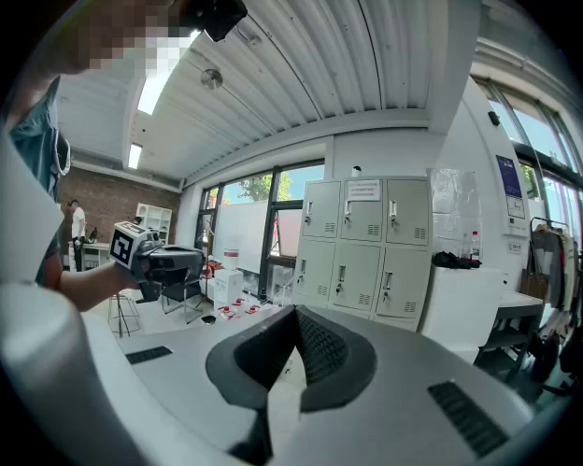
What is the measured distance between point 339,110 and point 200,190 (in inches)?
158.34

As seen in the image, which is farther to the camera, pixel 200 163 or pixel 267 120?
pixel 200 163

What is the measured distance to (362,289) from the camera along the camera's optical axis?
2.718 ft

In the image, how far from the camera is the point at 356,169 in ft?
3.167

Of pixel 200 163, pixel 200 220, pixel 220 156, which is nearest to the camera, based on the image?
pixel 220 156

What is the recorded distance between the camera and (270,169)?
2454 millimetres

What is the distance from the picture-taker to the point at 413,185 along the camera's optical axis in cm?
72.9

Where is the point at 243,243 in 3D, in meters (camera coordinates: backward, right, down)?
(-2.614, -0.917, 0.196)

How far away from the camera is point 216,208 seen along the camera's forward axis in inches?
127.23

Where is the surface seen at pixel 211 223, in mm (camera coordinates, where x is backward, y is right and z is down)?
(-3270, -1997, -236)

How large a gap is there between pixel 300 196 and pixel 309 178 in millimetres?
308

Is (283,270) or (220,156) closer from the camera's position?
(283,270)

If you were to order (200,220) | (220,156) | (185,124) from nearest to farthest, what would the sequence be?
(185,124) → (220,156) → (200,220)

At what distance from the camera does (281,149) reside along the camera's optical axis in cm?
196.1

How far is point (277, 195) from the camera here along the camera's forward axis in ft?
7.603

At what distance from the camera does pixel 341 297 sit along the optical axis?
0.889m

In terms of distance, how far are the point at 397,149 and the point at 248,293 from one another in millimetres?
2984

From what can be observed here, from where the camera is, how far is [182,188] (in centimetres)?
386.0

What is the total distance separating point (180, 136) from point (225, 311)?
2939 millimetres

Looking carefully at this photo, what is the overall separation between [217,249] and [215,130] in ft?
8.033

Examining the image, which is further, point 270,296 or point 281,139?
point 270,296

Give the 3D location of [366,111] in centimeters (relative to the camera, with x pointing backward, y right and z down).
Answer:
(-125.2, 88.7, -145.6)

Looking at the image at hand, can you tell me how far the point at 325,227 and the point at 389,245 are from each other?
45.0cm
